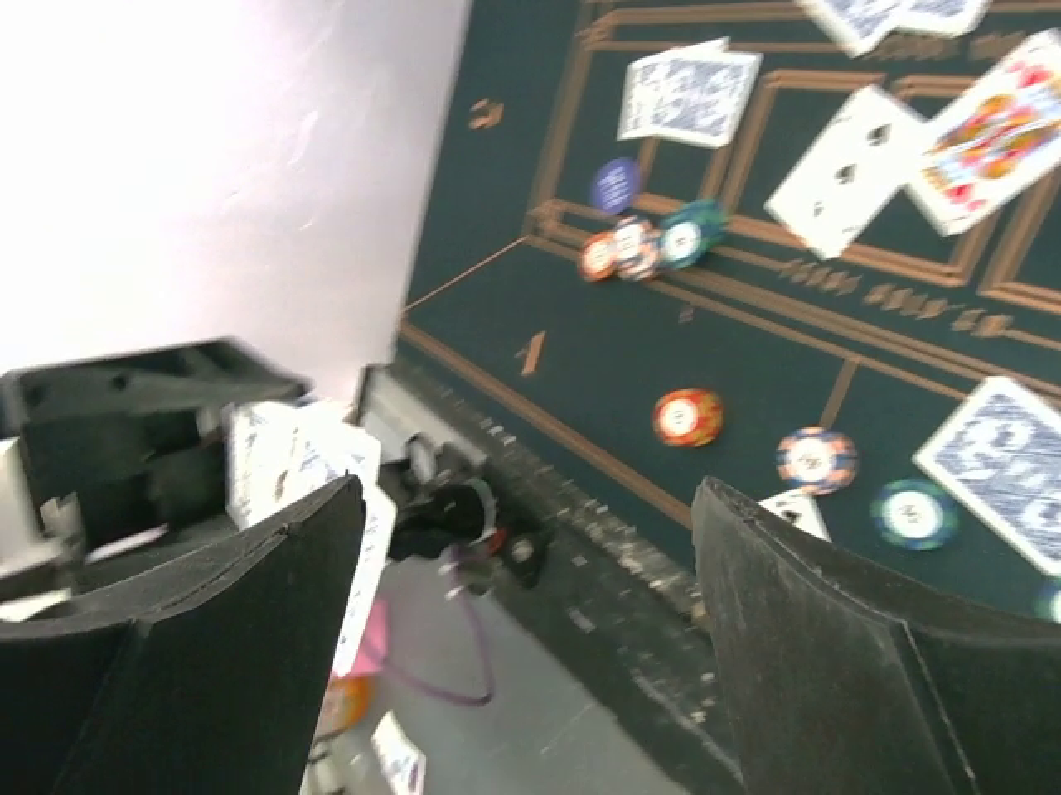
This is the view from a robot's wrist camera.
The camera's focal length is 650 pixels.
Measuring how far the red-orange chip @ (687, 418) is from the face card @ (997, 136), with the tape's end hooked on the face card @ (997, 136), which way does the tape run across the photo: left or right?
Left.
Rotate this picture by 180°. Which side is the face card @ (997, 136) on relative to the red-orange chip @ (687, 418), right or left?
Left.
